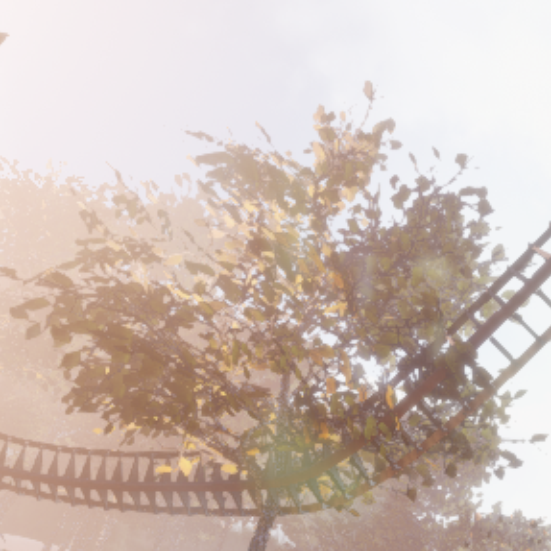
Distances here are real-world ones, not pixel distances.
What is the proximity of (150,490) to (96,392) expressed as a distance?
6.34 m

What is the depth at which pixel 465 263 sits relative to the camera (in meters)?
22.5

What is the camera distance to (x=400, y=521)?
62676 millimetres

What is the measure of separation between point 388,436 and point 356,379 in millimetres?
1843

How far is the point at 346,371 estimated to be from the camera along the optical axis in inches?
635

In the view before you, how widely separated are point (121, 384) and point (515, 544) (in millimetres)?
69955

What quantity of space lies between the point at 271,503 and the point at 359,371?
22.3 ft

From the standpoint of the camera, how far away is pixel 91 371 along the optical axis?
19455 mm

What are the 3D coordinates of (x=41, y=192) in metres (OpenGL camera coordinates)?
(-16.25, 5.74, -50.07)

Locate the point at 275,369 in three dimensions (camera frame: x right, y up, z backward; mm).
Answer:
(128, -2491, -16165)

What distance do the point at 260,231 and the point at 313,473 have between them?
7.77 metres

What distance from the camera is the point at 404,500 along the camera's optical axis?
71.5 m

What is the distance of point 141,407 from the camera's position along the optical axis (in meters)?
16.7

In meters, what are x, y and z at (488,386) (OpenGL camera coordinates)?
(5.55, -2.92, -15.02)

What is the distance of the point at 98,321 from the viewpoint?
61.3 feet

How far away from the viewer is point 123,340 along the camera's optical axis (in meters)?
16.5

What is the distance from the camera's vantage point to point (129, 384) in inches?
679

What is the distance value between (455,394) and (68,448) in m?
18.3
